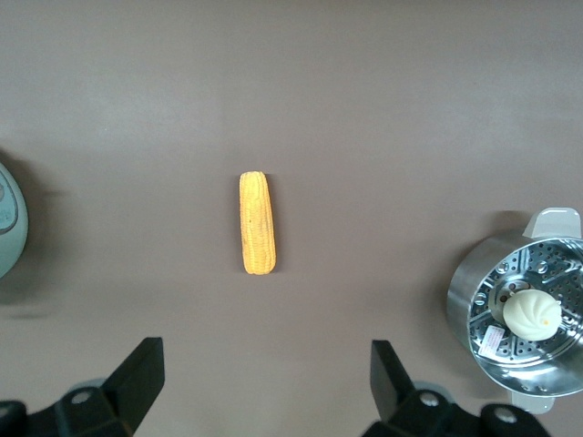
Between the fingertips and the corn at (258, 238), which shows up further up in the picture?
the corn at (258, 238)
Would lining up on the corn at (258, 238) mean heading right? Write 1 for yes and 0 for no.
0
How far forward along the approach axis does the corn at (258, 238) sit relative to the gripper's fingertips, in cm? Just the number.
35.4
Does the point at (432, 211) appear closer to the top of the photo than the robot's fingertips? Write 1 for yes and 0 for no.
1
